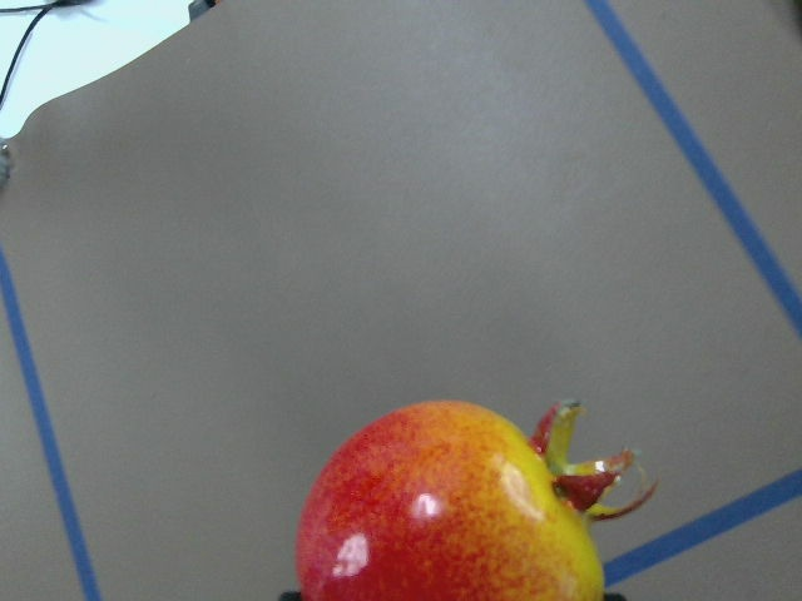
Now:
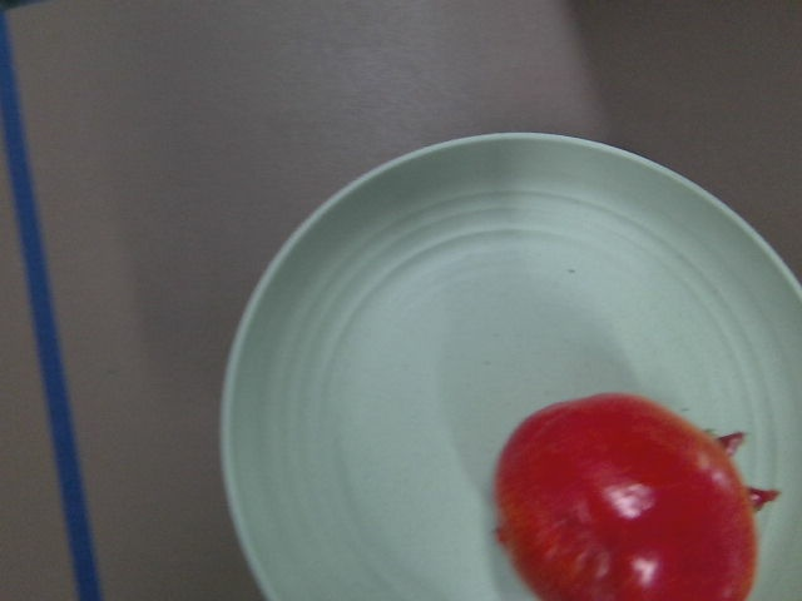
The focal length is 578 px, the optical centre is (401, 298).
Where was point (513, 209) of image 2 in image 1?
out of view
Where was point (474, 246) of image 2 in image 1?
out of view
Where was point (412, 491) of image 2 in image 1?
out of view
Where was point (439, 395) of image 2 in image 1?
out of view
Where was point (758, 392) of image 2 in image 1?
out of view
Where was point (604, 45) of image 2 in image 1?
out of view
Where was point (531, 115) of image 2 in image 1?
out of view
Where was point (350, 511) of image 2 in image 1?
out of view
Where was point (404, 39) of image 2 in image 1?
out of view
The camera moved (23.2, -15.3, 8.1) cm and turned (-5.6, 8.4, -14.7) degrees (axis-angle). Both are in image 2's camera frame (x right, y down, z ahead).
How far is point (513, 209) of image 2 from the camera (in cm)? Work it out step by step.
Same point in image 1: out of view, so can't triangulate
Estimated depth ≈ 23.8 cm
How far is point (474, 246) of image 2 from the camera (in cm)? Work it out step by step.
Same point in image 1: out of view, so can't triangulate
Estimated depth ≈ 24.0 cm
